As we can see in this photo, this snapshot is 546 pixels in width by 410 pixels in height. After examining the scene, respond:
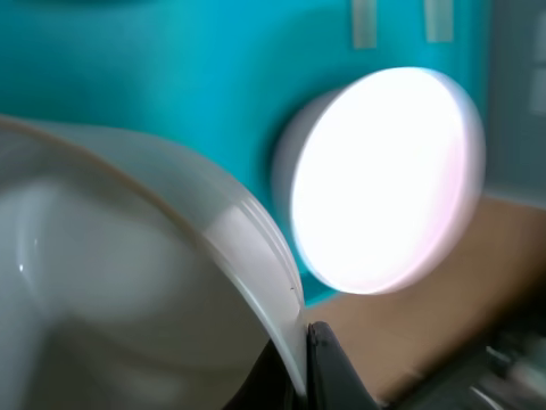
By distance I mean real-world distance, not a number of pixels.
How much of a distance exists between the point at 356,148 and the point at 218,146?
0.237ft

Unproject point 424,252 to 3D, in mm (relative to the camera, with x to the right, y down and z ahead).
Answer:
(92, 29, 217)

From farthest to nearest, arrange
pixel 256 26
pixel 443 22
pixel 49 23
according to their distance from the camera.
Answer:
pixel 443 22 → pixel 256 26 → pixel 49 23

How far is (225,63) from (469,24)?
161 millimetres

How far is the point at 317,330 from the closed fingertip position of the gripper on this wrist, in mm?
13

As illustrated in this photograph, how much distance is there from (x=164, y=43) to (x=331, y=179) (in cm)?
10.1

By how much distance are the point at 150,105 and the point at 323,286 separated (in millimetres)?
144

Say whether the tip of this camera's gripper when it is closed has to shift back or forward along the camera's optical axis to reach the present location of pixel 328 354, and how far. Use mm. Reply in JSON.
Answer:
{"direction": "back", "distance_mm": 24}

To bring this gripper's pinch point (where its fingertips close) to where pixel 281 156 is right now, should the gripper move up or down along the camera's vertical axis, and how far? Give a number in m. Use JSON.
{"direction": "up", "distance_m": 0.060}

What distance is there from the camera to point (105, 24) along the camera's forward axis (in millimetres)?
157

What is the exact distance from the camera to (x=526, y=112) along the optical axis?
227mm

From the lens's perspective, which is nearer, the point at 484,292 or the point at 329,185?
the point at 329,185

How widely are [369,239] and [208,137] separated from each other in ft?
0.349

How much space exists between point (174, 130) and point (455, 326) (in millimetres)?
294

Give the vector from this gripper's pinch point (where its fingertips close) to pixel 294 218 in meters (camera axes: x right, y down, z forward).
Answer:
(0.003, -0.028, 0.079)

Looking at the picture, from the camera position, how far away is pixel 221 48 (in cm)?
17.6

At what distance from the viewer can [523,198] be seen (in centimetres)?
25.0

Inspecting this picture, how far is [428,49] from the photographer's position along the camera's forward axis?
21.9cm

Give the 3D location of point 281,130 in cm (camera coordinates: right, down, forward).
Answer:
(0.5, -4.0, 20.0)

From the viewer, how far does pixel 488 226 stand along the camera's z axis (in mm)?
299

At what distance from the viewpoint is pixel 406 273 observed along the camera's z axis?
0.212m

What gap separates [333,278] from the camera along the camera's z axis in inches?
7.33

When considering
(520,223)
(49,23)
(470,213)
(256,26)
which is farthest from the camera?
(520,223)

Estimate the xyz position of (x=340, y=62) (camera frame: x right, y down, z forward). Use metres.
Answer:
(0.037, -0.078, 0.200)

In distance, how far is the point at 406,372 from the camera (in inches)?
12.33

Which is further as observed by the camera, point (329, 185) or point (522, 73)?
point (522, 73)

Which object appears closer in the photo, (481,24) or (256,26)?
(256,26)
